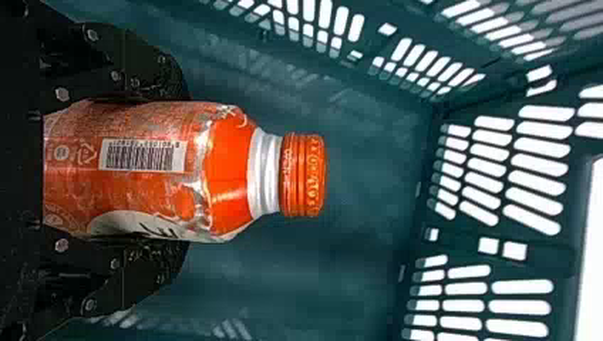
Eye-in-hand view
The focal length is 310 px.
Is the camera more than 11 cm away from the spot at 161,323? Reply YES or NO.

YES

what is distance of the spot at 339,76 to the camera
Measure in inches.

12.2 in

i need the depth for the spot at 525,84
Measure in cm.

25.4 cm

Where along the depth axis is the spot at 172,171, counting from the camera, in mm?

133 mm

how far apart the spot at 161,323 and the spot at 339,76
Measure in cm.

28.0 cm

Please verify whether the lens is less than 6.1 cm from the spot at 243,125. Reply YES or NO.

NO

